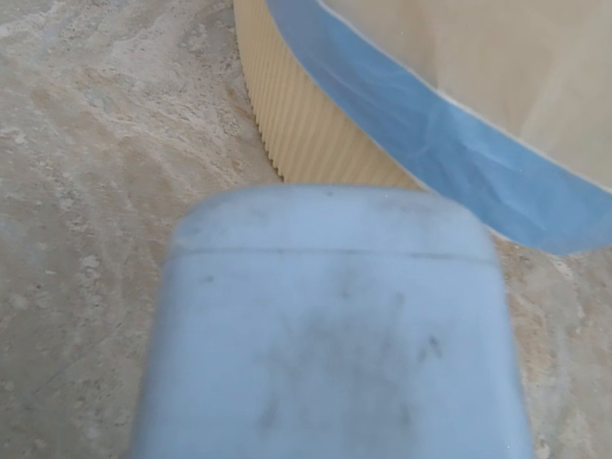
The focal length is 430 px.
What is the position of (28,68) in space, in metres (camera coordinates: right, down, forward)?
(-0.123, -0.068, 0.192)

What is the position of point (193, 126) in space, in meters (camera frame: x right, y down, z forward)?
(-0.052, -0.046, 0.200)

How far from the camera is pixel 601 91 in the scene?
0.093 m

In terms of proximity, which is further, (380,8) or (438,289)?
(380,8)

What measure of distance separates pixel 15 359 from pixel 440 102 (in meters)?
0.149

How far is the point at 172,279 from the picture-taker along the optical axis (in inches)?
2.61

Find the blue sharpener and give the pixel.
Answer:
(331, 378)

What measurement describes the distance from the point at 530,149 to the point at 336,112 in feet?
0.198

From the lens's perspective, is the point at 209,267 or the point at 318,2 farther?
the point at 318,2

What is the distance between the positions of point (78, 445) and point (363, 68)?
0.441 feet

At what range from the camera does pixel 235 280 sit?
0.211ft

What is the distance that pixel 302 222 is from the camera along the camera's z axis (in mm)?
67

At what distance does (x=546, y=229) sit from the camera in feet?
0.417

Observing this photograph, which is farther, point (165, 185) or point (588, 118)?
point (165, 185)

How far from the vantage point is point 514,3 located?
0.082 m

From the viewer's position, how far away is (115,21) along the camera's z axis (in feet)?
0.707

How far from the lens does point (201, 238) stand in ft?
0.221

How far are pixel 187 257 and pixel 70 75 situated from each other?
0.172 metres
